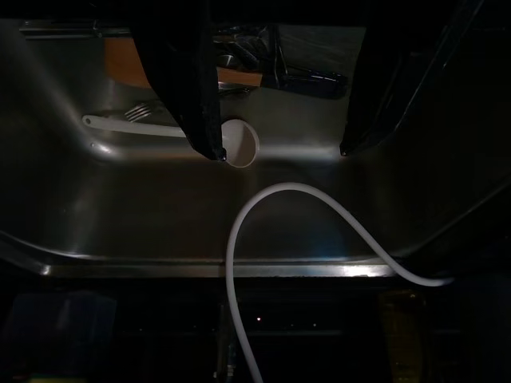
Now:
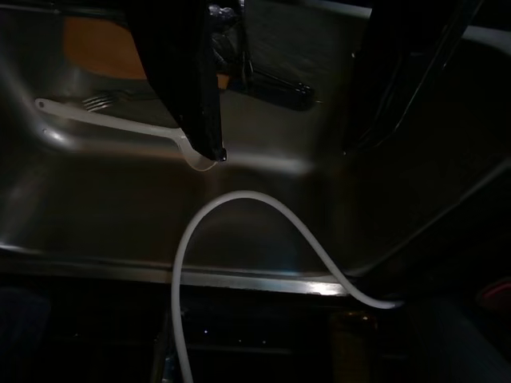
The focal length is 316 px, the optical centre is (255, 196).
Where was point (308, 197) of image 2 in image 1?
[347, 183]
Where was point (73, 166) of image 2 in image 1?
[121, 175]
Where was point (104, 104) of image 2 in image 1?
[143, 114]
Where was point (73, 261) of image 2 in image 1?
[133, 263]
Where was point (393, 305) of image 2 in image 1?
[442, 282]
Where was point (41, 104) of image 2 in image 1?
[87, 120]
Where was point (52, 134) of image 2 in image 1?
[99, 147]
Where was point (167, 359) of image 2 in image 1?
[229, 347]
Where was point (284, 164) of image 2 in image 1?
[320, 152]
